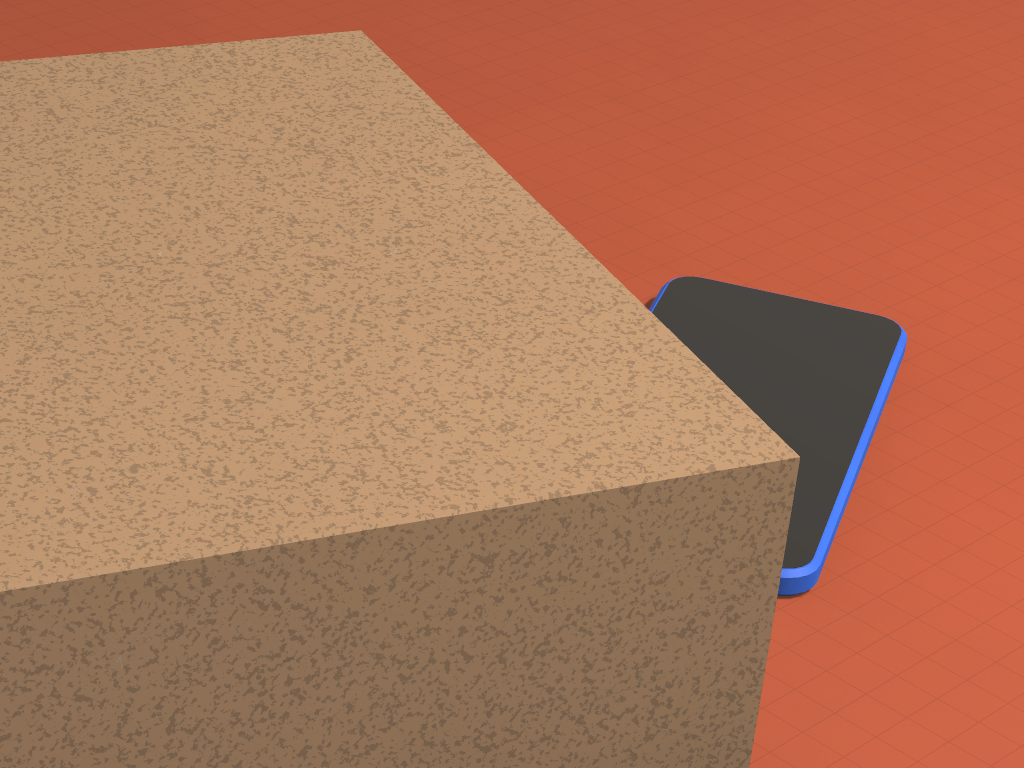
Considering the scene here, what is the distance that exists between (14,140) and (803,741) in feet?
0.772

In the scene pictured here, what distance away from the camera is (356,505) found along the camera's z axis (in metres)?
0.525

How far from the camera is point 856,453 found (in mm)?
748

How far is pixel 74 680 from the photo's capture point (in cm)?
50.7

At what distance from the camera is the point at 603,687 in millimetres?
566

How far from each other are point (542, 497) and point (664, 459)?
1.20 inches

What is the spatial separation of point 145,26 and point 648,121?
187mm

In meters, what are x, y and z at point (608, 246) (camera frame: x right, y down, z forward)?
(0.030, -0.043, 0.866)

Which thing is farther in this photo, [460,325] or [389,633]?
[460,325]

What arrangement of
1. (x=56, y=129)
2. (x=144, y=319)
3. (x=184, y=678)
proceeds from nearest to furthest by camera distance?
(x=184, y=678) → (x=144, y=319) → (x=56, y=129)

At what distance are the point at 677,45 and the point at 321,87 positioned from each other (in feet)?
1.122

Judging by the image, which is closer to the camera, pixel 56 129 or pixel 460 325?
pixel 460 325

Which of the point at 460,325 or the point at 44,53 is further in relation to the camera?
the point at 44,53

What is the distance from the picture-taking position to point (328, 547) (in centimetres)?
51.8

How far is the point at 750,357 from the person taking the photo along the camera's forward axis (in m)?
0.791

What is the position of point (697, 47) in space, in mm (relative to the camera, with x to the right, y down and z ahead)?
(69, -125, 1022)

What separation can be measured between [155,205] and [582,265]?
0.099 metres

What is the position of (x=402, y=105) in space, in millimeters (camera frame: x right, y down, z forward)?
(-28, -71, 696)

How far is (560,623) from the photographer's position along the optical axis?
552 mm

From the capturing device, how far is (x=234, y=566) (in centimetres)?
51.0

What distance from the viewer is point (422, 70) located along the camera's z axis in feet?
3.209

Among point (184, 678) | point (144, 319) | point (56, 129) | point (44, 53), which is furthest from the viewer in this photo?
point (44, 53)

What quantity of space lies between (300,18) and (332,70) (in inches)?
12.01
